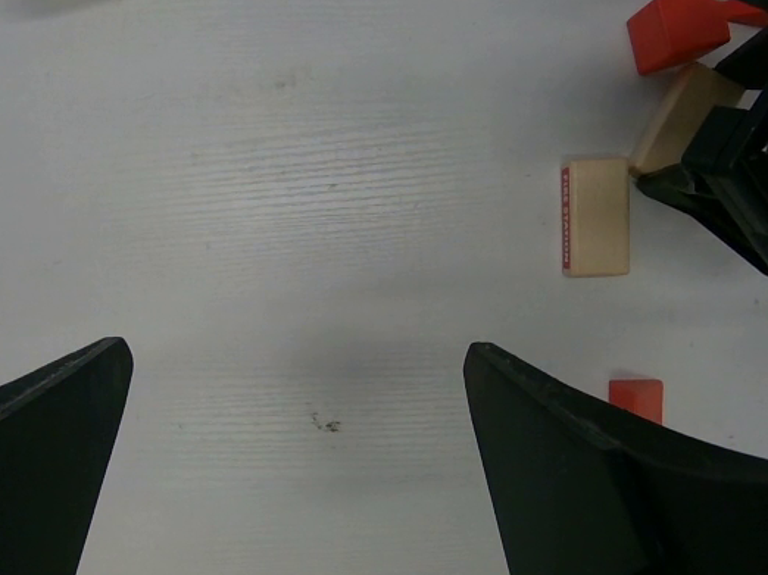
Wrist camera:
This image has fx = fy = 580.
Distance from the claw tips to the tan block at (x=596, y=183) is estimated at 214 millimetres.
